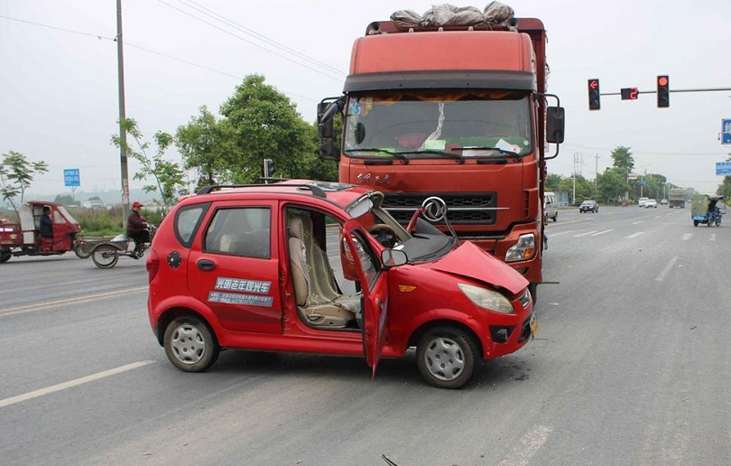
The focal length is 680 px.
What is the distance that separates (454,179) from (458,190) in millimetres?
133

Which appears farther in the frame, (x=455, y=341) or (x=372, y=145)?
(x=372, y=145)

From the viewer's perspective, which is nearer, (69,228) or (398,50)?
(398,50)

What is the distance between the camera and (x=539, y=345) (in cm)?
718

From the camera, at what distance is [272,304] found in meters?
5.84

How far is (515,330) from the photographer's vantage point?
5.55 metres

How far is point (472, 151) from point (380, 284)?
302 centimetres

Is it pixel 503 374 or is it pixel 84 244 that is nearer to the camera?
pixel 503 374

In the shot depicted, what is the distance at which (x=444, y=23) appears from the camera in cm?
904

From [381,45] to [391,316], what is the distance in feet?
13.5

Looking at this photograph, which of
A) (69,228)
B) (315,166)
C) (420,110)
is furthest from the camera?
(315,166)

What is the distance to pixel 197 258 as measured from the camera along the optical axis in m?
6.04

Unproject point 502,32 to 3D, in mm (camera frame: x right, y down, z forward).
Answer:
(1672, -2444, 8375)

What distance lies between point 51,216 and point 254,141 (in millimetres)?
17102

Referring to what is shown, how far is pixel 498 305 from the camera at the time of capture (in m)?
5.53

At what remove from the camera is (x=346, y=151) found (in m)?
8.26

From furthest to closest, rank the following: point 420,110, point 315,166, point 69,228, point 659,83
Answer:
point 315,166, point 659,83, point 69,228, point 420,110

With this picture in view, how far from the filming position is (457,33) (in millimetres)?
8359

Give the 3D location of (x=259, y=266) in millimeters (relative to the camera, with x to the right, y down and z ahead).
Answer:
(-907, 289, 5855)

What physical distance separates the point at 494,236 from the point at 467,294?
2.47 metres

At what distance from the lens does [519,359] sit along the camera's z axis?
6.54 m

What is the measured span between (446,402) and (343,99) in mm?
4528

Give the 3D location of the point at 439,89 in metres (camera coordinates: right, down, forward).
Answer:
(0.88, -1.69, 8.08)
